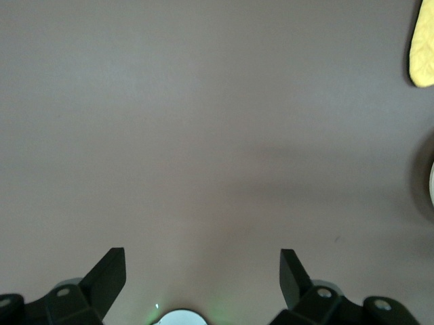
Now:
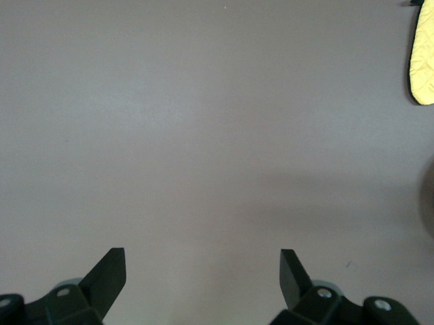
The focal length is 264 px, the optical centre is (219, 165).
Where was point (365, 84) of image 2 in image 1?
[365, 64]
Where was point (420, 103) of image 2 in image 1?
[416, 85]
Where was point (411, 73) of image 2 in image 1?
[411, 54]
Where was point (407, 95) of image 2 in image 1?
[405, 76]
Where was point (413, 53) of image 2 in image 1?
[415, 32]
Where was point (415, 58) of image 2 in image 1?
[416, 38]
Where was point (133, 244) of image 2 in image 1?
[129, 220]
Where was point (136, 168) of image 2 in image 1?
[132, 145]
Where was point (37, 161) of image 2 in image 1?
[27, 137]
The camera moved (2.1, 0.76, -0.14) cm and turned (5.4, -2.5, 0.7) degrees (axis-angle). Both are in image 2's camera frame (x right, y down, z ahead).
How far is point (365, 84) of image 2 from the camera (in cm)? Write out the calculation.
Same point in image 1: (365, 64)
Lens distortion: small
Corrected for the turn = (365, 64) rotated by (-5.4, 2.5, -0.7) degrees = (374, 88)
Disparity in x = 374 - 365 = 9 px, too small to triangulate
Estimated depth ≈ 60.7 cm
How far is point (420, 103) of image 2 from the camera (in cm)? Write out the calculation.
Same point in image 1: (416, 85)
Lens distortion: small
Corrected for the turn = (416, 85) rotated by (-5.4, 2.5, -0.7) degrees = (428, 107)
Disparity in x = 428 - 420 = 8 px, too small to triangulate
Estimated depth ≈ 61.0 cm
